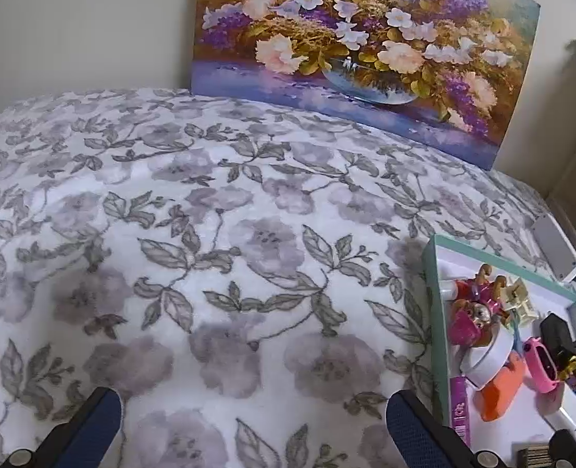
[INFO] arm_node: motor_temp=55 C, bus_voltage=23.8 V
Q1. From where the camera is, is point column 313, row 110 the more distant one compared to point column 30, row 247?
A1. yes

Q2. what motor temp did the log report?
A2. 55 C

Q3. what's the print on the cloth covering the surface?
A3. It has grey flowers and leafy stems on a white background.

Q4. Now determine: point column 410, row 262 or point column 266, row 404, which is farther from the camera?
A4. point column 410, row 262

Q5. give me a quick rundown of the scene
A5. A white cloth with a grey floral print fills most of the view, with a colorful picture of flowers in a bowl at the back. On the right is a white container with a teal rim, holding a jumble of small colorful items. Dark gripper tips show at the bottom of the frame.

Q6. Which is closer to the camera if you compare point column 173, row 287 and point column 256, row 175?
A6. point column 173, row 287

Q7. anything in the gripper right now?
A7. No, the gripper looks open, with nothing between its fingers.

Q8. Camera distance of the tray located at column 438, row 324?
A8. around 24.6 centimetres

